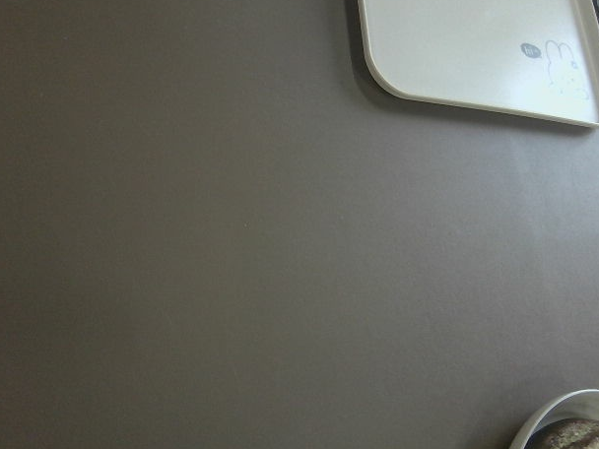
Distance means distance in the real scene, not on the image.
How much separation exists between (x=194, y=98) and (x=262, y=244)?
3.84 inches

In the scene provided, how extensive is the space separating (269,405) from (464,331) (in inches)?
5.78

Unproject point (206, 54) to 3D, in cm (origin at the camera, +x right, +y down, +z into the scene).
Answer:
(-5.8, -10.7, 28.9)

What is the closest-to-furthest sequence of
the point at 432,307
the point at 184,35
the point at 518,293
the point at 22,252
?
the point at 22,252 < the point at 184,35 < the point at 432,307 < the point at 518,293

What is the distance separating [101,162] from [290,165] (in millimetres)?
110

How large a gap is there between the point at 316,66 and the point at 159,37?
0.345 feet

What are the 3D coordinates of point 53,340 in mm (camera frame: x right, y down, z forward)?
(-118, 55, 221)

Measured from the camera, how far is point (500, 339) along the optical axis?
0.325m

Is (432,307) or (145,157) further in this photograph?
(432,307)

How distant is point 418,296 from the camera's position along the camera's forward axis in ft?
1.007

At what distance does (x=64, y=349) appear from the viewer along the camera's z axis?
0.727 ft

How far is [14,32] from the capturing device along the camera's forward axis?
247 mm

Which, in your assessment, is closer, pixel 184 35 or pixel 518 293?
pixel 184 35

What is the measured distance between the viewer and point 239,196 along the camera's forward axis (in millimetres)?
275

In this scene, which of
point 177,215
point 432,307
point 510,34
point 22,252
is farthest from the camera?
point 510,34

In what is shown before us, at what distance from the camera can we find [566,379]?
339 millimetres

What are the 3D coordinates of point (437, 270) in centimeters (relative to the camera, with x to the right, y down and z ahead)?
(9.6, 3.2, 31.8)

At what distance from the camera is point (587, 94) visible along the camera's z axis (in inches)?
17.14

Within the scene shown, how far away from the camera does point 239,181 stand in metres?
0.277

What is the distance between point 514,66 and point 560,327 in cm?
22.5

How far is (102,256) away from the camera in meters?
0.238

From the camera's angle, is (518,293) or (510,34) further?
(510,34)

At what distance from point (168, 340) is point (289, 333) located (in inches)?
2.66
